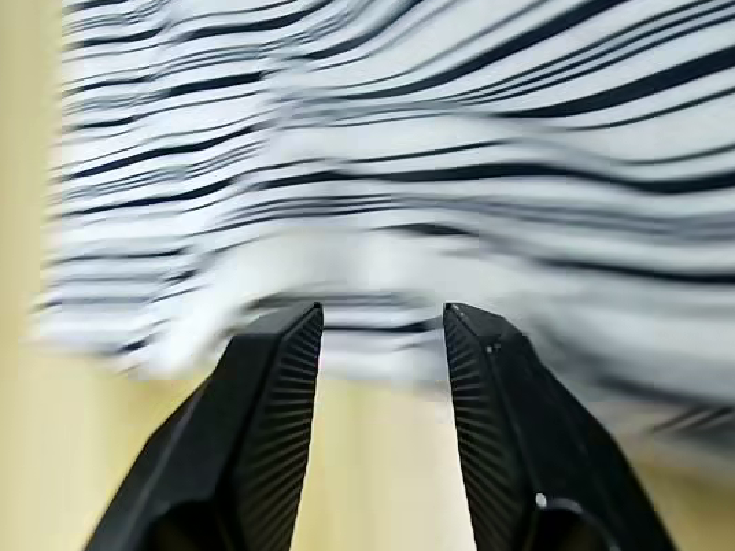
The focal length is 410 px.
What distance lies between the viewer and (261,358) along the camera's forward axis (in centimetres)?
6.8

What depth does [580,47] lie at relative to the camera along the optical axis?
0.107 meters

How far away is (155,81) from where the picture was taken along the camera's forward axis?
205 millimetres

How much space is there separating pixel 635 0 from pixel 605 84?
0.020 metres

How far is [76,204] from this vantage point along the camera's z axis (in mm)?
224

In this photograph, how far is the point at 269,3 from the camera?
0.559 feet

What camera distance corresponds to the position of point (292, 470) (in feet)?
0.239

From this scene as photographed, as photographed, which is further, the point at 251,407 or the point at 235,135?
the point at 235,135

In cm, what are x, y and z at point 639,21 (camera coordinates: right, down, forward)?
(6.7, -6.2, 10.0)

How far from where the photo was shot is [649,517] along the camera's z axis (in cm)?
4.9

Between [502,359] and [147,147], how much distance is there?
0.656ft

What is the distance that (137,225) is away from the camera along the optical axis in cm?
20.1

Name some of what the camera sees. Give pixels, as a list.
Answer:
- cloth (501, 147)

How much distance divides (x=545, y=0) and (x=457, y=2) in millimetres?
26

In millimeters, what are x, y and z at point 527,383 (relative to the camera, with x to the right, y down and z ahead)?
(24, 16, 61)

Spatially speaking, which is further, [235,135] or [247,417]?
[235,135]

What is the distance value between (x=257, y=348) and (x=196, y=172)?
138mm
